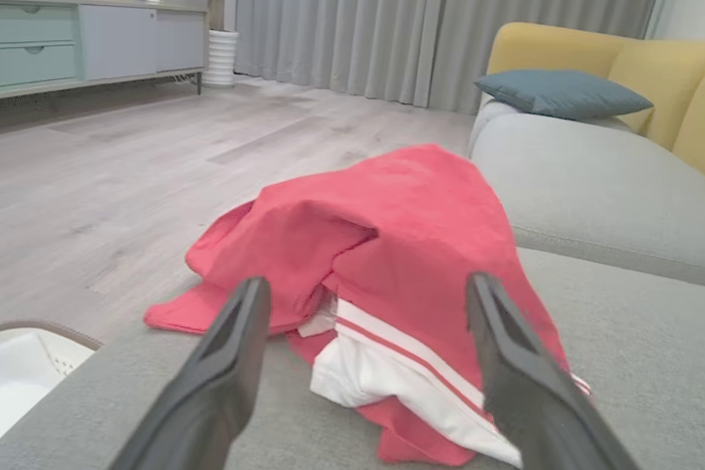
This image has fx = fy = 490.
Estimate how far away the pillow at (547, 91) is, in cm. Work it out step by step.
True span ≈ 63.2 cm
Endpoints: (477, 80), (649, 107)
Span in the image = √((649 − 477)² + (107 − 80)²) = 174 px
Distance from the camera = focal length × true span / span in the image = 490 × 63.2 / 174 = 178.0 cm
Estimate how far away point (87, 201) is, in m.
1.400
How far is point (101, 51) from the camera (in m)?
2.195
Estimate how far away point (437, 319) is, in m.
0.275
